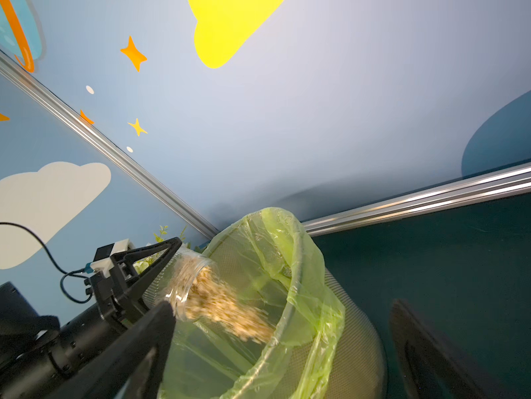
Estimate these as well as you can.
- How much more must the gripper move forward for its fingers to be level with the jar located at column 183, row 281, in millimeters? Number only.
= 133
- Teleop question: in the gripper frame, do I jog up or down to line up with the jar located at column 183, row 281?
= down
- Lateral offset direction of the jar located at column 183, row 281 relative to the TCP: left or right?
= left
